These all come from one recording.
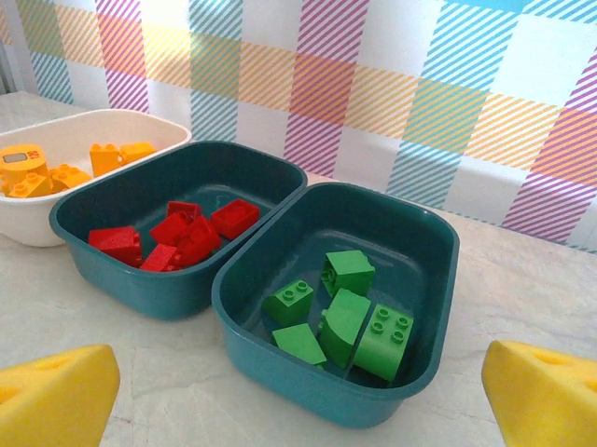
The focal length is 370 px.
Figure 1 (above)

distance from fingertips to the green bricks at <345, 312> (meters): 0.214
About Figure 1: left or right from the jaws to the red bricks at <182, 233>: left
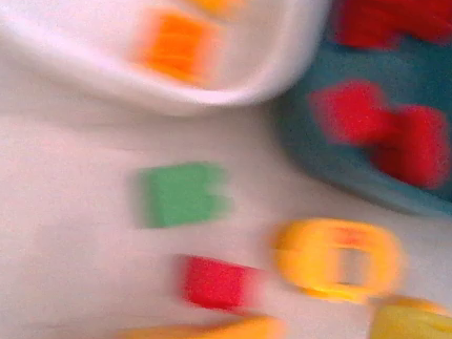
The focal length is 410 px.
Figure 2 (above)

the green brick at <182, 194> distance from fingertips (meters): 0.128
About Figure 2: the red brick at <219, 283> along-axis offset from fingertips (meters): 0.088
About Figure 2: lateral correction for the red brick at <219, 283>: right
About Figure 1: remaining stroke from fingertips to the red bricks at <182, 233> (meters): 0.254
